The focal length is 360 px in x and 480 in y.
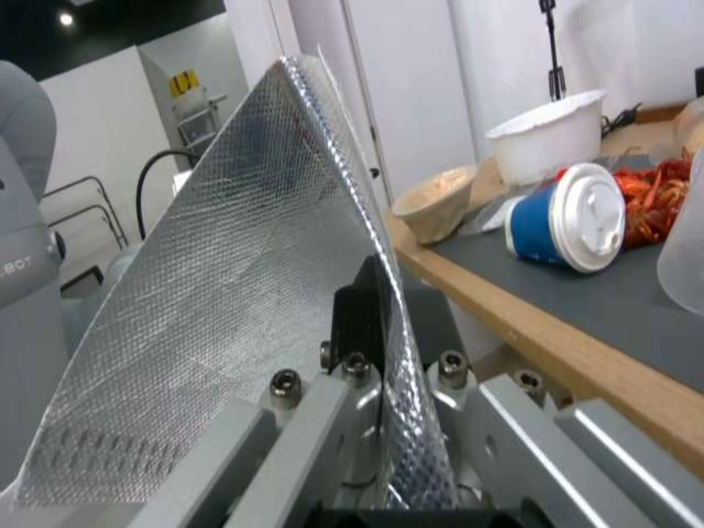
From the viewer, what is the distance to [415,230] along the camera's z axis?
633 millimetres

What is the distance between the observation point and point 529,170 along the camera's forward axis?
0.694 metres

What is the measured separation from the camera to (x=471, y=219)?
25.92 inches

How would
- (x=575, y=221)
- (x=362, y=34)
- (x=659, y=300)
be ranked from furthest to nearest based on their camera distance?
1. (x=362, y=34)
2. (x=575, y=221)
3. (x=659, y=300)

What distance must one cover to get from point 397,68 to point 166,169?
9.072 ft

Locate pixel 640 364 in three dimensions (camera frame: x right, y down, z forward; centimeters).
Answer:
(21.2, 5.5, 26.1)

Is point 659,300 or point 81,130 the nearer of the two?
point 659,300

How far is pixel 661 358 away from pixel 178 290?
1.061ft

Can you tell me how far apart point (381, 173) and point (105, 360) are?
1314 mm

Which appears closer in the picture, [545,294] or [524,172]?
[545,294]

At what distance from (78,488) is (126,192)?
3660mm

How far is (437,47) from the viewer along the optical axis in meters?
1.352

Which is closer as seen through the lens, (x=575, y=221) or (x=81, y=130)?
(x=575, y=221)

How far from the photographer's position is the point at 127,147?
3.164 m

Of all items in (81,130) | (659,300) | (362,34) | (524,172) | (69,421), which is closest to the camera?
(69,421)

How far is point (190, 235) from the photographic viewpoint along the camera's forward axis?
158 millimetres

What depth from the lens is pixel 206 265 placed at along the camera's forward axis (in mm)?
163

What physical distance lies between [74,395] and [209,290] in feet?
0.208

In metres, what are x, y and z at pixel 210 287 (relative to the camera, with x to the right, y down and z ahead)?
(-0.067, 0.008, 0.166)

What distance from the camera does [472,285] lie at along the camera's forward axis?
463mm

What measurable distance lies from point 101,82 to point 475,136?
3.243 m

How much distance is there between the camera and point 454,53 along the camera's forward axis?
1.372 meters

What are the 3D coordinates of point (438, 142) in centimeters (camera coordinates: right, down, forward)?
(33.9, -36.6, 141.6)
